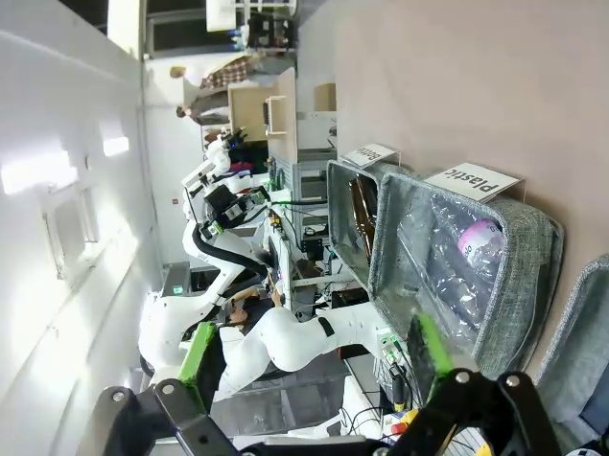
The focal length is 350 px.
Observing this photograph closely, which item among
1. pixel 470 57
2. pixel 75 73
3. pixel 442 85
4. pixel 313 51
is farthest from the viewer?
pixel 313 51

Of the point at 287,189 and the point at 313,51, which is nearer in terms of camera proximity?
the point at 287,189

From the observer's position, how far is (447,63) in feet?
1.469

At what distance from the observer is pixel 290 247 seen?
94.28 inches

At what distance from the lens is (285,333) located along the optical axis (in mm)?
818

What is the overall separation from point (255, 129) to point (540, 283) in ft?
7.634

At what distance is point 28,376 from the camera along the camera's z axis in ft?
4.979

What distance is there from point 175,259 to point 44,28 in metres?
4.525

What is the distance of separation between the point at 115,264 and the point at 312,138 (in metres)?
2.490

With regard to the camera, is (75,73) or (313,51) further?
(313,51)

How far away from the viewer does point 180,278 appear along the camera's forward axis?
5.609 m

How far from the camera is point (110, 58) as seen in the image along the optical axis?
3.452 metres

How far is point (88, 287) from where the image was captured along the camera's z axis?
8.805 ft

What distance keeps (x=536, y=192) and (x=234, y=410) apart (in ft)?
12.798

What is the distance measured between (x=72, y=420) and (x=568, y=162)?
9.624ft

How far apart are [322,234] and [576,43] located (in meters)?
2.183

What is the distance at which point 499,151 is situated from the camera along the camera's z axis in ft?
1.252

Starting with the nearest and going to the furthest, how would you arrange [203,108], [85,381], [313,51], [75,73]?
1. [85,381]
2. [75,73]
3. [313,51]
4. [203,108]

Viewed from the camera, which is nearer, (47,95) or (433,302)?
(433,302)

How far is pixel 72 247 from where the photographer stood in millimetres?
2456

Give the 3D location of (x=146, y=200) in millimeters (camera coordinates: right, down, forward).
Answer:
(-2438, -428, 4998)

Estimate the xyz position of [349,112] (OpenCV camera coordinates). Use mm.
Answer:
(113, -291, 842)

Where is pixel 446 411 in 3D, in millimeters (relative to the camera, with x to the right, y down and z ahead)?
(38, 49, 79)
